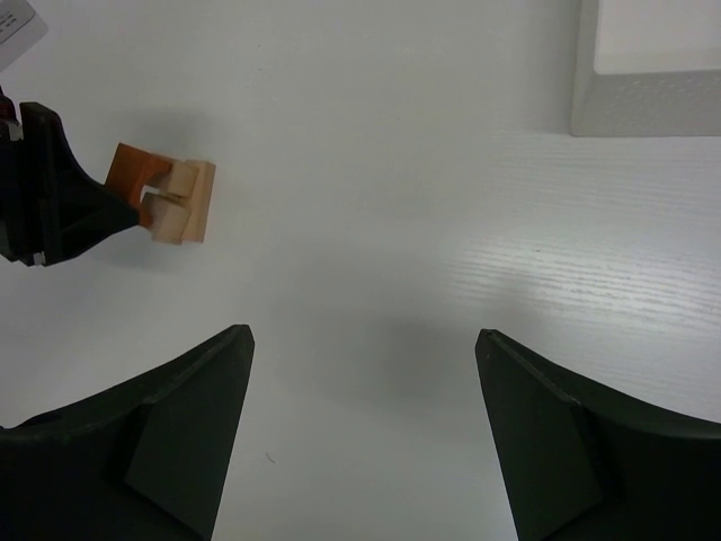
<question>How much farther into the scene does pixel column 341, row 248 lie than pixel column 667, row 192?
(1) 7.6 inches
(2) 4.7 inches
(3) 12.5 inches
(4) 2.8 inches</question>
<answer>4</answer>
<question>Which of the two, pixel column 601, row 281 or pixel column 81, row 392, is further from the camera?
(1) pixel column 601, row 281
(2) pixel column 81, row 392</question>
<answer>2</answer>
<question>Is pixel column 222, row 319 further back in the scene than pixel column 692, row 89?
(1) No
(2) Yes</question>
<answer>2</answer>
